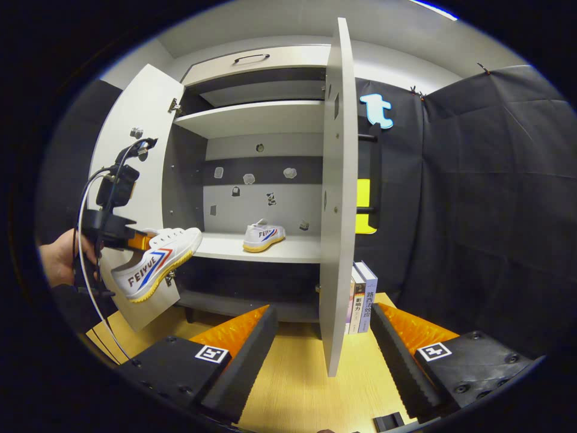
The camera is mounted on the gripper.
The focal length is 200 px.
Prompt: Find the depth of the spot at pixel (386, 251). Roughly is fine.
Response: Around 938 mm.

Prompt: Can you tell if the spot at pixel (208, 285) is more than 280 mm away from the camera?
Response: Yes.

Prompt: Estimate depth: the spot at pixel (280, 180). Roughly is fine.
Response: Around 718 mm.

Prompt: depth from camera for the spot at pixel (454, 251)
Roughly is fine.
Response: Around 649 mm.

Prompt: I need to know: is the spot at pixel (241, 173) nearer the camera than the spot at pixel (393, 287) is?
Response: Yes.

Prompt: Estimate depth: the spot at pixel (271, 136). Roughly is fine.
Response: Around 700 mm.

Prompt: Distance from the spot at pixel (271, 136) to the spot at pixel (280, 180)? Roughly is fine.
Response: Around 206 mm.

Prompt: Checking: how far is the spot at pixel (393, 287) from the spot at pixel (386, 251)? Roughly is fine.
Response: Around 305 mm.

